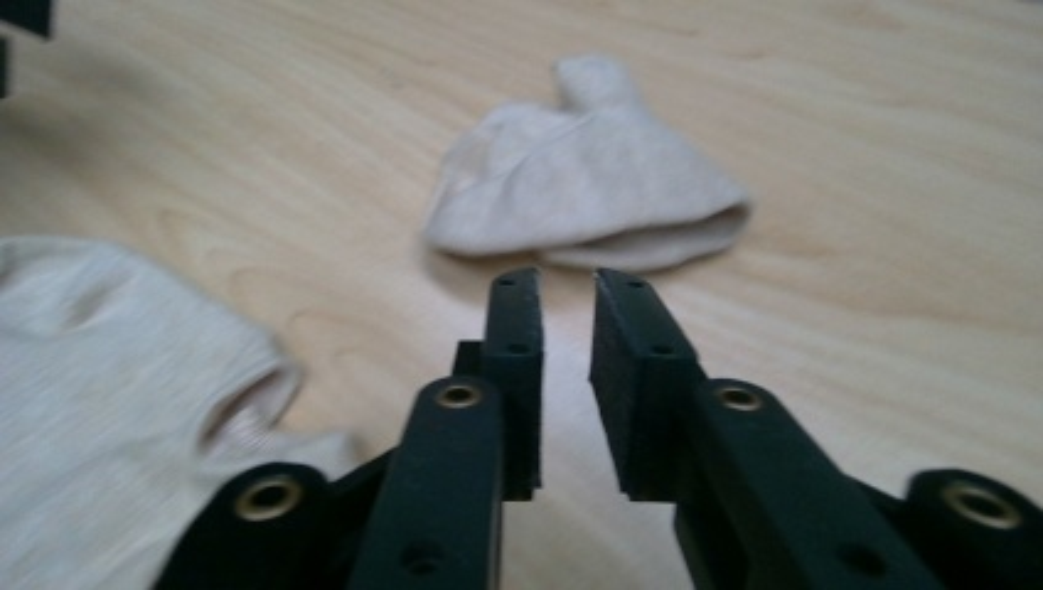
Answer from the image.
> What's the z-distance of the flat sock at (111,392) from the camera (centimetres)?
15.2cm
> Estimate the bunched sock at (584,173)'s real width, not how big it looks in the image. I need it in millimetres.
97mm
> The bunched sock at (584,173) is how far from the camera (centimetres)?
16.7cm
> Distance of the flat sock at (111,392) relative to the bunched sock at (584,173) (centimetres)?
15.3cm
